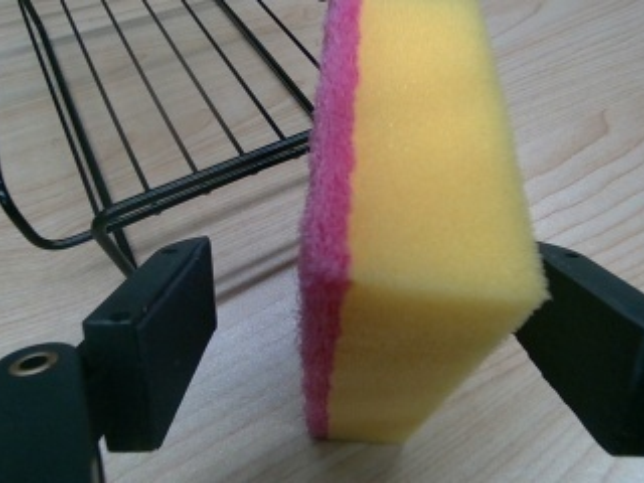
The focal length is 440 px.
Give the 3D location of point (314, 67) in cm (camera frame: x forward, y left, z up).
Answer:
(24.4, 0.4, 9.7)

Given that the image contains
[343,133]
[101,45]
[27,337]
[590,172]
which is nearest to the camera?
[343,133]

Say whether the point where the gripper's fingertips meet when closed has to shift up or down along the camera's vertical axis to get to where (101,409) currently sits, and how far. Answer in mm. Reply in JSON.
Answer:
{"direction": "down", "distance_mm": 18}

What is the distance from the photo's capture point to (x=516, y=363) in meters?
0.157

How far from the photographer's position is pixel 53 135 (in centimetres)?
21.0

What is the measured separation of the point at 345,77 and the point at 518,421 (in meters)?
0.131

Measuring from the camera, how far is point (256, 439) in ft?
0.462

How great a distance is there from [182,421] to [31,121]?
0.170 meters

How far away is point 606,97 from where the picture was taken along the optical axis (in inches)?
9.43

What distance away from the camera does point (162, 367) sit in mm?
73

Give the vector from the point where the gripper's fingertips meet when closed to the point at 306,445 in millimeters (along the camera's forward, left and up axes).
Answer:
(27, 15, -58)

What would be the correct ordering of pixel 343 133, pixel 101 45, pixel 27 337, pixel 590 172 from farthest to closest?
pixel 101 45 > pixel 590 172 > pixel 27 337 > pixel 343 133

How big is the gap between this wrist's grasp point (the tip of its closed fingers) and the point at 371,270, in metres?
0.063

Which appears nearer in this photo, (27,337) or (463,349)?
(463,349)

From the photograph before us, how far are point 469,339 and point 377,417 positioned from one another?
0.055 metres

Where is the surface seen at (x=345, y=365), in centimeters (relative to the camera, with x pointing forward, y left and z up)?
(7.5, -0.4, -2.1)

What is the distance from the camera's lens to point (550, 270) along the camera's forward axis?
0.280 ft

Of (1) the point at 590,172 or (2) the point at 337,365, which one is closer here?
(2) the point at 337,365

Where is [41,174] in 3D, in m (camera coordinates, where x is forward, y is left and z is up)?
(0.197, 0.128, 0.031)

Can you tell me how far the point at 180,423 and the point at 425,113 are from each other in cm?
12.6

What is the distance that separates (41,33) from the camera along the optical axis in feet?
0.821

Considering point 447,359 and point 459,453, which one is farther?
point 459,453

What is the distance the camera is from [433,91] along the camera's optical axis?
0.068 metres

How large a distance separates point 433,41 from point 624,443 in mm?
74

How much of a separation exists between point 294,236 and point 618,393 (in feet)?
0.429

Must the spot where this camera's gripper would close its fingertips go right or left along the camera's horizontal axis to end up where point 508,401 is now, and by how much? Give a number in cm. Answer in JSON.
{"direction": "right", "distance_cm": 5.4}

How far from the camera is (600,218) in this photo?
194 millimetres
